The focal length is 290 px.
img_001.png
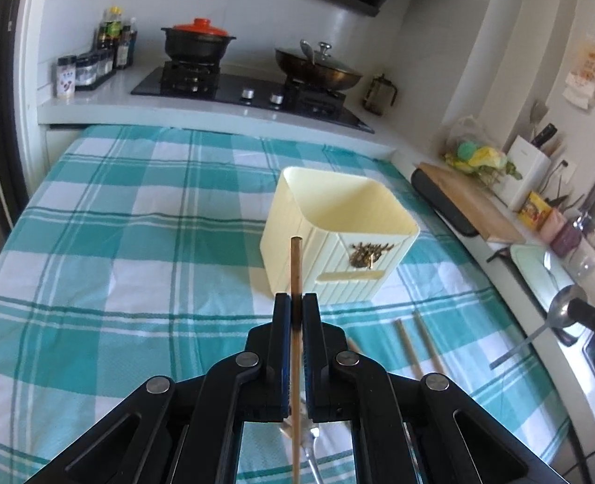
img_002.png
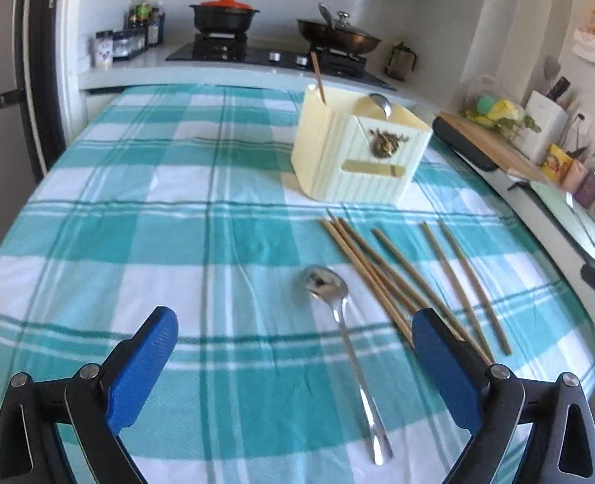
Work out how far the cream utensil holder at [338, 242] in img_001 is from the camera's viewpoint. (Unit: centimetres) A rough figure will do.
Its depth is about 29 centimetres.
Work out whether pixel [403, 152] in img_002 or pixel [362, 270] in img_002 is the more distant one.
Pixel [403, 152] in img_002, it's more distant.
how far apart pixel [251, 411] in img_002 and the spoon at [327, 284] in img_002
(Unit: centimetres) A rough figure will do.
It comes to 14 centimetres.
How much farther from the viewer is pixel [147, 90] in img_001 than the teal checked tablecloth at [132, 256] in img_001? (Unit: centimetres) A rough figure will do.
Pixel [147, 90] in img_001 is 30 centimetres farther back.
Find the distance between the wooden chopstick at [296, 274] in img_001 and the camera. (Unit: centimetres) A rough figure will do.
Depth: 14 centimetres.
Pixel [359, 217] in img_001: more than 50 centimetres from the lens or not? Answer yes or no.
no
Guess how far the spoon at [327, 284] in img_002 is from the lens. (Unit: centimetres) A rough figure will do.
It's 28 centimetres away.
